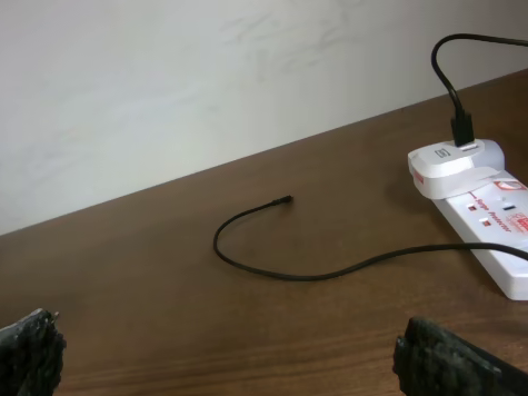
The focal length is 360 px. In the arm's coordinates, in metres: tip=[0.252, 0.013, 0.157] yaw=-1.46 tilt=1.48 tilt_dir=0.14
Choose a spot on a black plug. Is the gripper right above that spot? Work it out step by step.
Black plug: pixel (462, 126)
Going straight down, the gripper lands: below the picture
Offset right in the picture ~ 0.181 m
Offset up in the picture ~ 0.242 m
Picture right, in the arm's axes = (cos(yaw), sin(yaw)) = (cos(-1.46), sin(-1.46)) = (0.111, -0.994)
Picture up, in the arm's axes = (-sin(yaw), cos(yaw)) = (0.994, 0.111)
Move = offset right * picture right + offset up * picture up = 0.181 * (0.111, -0.994) + 0.242 * (0.994, 0.111) = (0.261, -0.153) m
New position = tip + move = (0.252, 0.013) + (0.261, -0.153) = (0.513, -0.140) m
Length of the move = sqrt(0.261**2 + (-0.153)**2) = 0.303 m
Lined up (within 0.02 m)? 0.303 >= 0.02, so no
